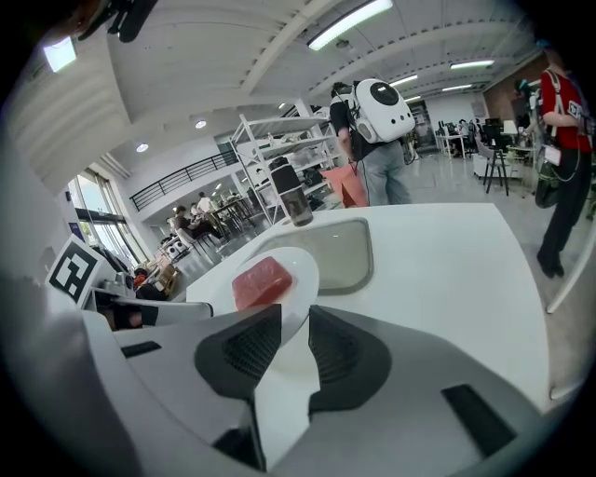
Query: What's the distance between the spot at column 253, row 172 and the spot at column 375, row 162? In feet, please. Number only.
Result: 6.2
Query: the camera and the spot at column 216, row 244 more than 4.8 ft apart? Write 1 for yes and 0 for no.
Result: 1
Query: please estimate depth for the spot at column 251, row 140
In feet, please. Number only.
Result: 5.2
Query: depth from camera for the spot at column 260, row 276
In feet, please. Number only.
Result: 0.5
